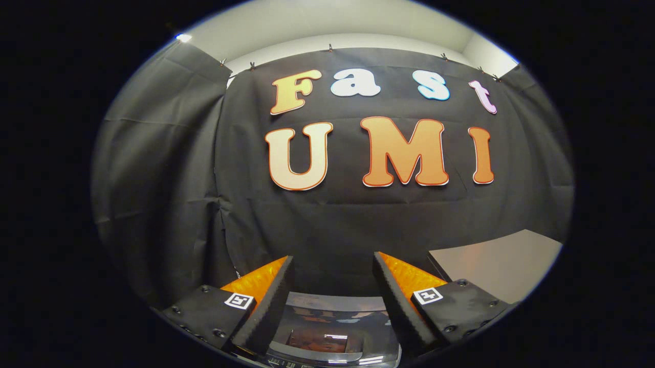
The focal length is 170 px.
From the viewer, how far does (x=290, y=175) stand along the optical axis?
0.68 meters

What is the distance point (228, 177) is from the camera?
706 millimetres

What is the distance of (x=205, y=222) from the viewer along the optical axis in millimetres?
595

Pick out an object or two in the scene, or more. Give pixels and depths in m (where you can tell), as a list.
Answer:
- white ceiling [333, 25]
- washing machine [333, 331]
- small square black-and-white tag [239, 300]: 0.060 m

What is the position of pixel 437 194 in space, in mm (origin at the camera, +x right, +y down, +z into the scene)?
(411, 17, 569)

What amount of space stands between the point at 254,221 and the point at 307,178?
379 mm

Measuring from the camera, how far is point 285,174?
69.0 cm

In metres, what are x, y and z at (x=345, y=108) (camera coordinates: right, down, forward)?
(0.057, -0.425, 0.671)

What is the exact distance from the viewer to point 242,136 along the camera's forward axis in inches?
29.22

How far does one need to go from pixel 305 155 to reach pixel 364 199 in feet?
1.03

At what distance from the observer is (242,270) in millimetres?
711

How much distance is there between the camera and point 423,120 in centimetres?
60.3

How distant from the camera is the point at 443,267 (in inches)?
8.91

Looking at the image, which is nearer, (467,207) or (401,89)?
(467,207)

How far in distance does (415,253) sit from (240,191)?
2.793 feet

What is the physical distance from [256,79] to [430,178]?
123.7cm

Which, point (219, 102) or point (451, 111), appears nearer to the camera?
point (451, 111)
